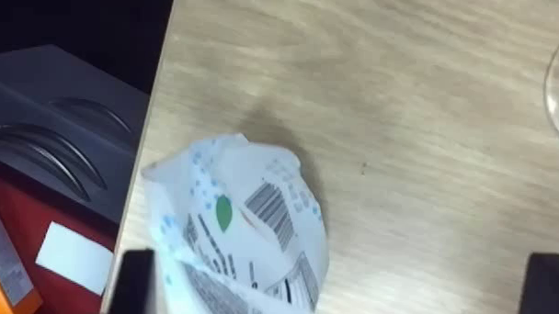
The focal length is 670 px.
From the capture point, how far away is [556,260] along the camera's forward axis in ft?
0.508

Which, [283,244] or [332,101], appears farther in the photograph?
[332,101]

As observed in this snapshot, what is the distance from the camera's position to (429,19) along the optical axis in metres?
0.356

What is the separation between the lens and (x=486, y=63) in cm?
35.9

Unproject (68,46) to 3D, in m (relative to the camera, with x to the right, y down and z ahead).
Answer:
(-0.370, -0.194, 1.166)

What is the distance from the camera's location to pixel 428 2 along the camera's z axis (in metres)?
0.354

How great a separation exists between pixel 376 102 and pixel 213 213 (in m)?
0.138

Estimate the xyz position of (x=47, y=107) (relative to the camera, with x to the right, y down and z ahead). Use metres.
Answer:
(-0.290, -0.062, 0.823)

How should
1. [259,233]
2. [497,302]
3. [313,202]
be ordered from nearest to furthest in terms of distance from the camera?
1. [259,233]
2. [313,202]
3. [497,302]

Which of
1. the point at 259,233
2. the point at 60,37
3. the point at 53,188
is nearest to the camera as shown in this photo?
the point at 259,233

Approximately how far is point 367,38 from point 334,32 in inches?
0.68

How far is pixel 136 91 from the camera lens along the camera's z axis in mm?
1096

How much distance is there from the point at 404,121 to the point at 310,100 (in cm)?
5.1

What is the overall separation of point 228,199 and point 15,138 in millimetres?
463

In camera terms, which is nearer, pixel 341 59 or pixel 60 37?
pixel 341 59

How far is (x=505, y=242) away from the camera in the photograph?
1.248ft

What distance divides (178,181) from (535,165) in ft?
0.680

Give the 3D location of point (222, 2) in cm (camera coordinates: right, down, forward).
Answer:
(-3.1, -8.2, 36.2)

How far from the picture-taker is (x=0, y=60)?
891 millimetres

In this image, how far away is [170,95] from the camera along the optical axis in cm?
37.6

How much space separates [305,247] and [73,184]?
397 millimetres

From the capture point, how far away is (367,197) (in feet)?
1.249

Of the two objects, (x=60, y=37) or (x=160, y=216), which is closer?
(x=160, y=216)
